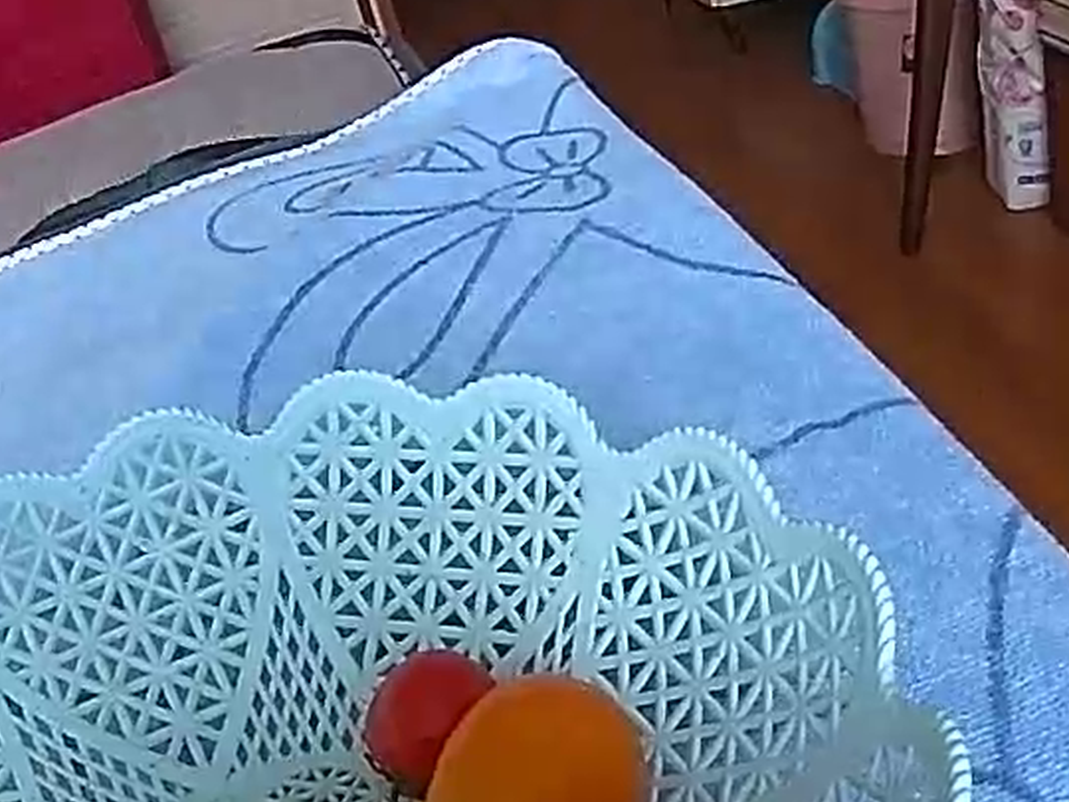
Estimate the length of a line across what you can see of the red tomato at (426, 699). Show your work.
Real span ≈ 2.6 cm
Endpoints: (381, 770), (456, 653)
Span in the image = √((456 − 381)² + (770 − 653)²) = 139 px
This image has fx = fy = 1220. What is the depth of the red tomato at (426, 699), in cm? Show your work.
Depth = focal length × real span / span in the image = 1220 × 2.6 / 139 = 22.8 cm
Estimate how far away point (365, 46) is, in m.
2.019
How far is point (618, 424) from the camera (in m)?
0.314
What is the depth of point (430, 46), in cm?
331.7
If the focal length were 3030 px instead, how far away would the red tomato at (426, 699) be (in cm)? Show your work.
Depth = focal length × real span / span in the image = 3030 × 2.6 / 139 = 56.7 cm
